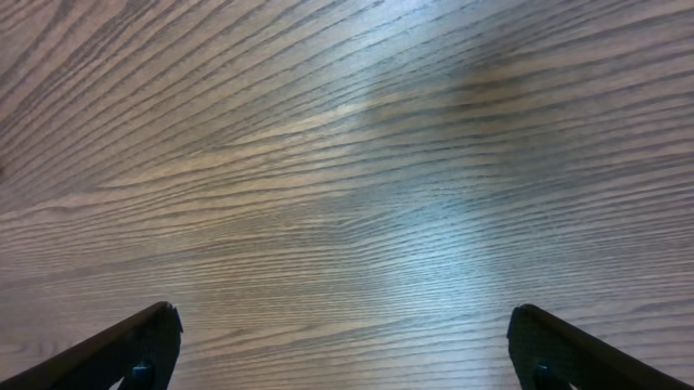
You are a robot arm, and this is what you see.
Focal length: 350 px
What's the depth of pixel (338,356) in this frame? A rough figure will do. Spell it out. thirty centimetres
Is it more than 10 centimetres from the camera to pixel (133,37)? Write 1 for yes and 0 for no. 1
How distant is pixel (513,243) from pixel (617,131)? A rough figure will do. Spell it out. eight centimetres
